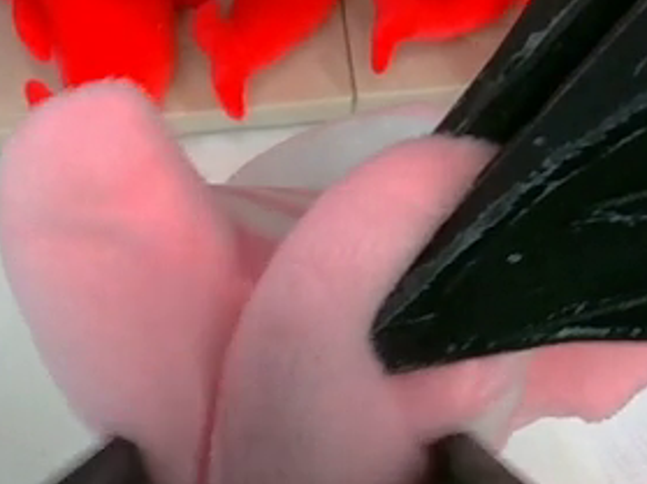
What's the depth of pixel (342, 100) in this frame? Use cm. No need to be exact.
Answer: ~52 centimeters
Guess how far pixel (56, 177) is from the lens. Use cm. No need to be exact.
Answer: ~13 centimeters
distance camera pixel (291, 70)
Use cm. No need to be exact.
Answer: ~52 centimeters
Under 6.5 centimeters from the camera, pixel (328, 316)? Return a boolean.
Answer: false
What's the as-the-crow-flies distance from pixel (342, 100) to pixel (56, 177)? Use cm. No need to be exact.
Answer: ~40 centimeters
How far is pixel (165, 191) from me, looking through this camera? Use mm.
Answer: ~134 millimeters
